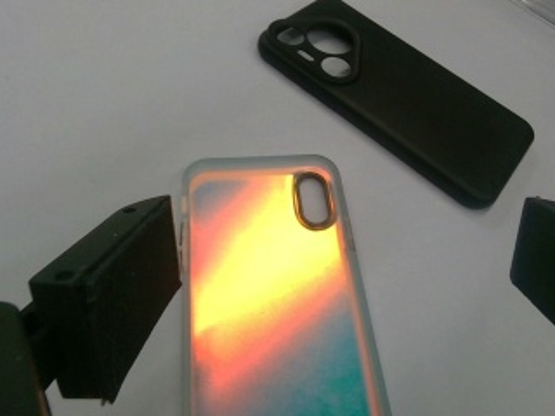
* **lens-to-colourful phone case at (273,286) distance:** 16.3 centimetres
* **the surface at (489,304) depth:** 16.8 centimetres
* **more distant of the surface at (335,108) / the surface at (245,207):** The surface at (335,108)
